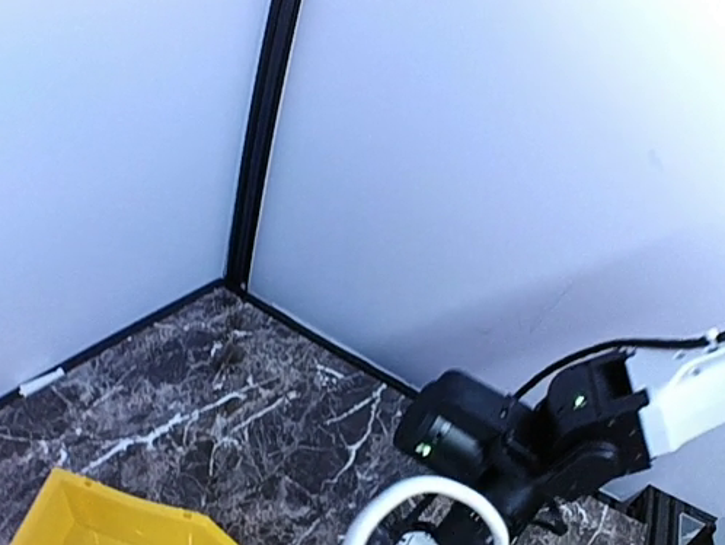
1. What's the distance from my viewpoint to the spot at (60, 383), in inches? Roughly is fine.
20
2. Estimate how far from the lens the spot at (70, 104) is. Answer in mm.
425
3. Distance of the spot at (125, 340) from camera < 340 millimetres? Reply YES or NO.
NO.
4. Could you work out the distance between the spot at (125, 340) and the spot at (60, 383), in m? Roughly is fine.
0.11
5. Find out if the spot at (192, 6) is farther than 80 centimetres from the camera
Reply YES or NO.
NO.
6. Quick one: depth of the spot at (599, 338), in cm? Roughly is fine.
57
